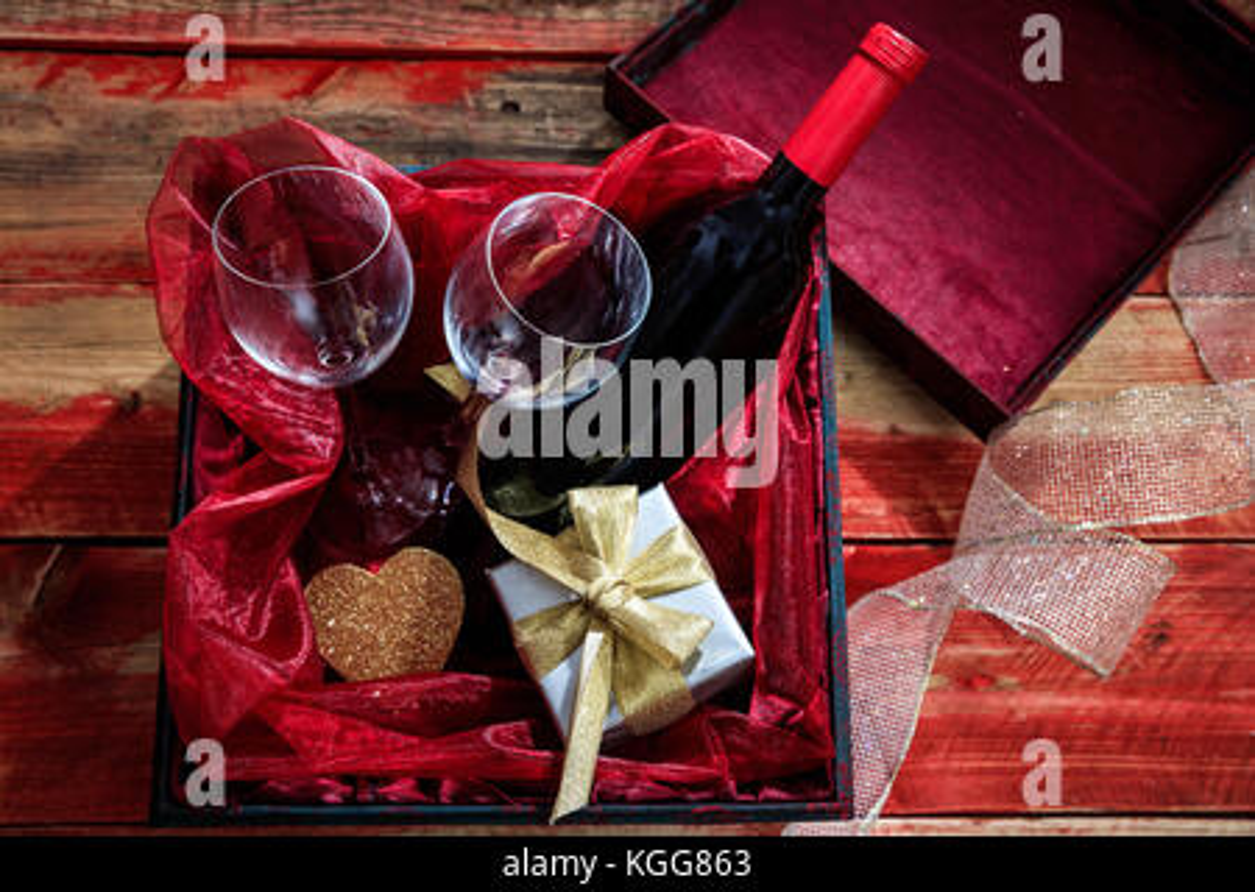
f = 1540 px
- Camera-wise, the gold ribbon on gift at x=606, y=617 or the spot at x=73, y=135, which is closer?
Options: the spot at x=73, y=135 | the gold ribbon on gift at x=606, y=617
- the gold ribbon on gift at x=606, y=617
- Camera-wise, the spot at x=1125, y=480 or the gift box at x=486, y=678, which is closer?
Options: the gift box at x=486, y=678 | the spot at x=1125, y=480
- the gift box at x=486, y=678
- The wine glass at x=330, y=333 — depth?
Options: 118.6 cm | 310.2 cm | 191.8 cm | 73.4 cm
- 73.4 cm
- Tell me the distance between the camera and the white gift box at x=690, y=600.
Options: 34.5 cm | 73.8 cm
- 73.8 cm
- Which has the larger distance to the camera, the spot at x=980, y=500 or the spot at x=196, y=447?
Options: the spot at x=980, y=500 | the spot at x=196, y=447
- the spot at x=980, y=500
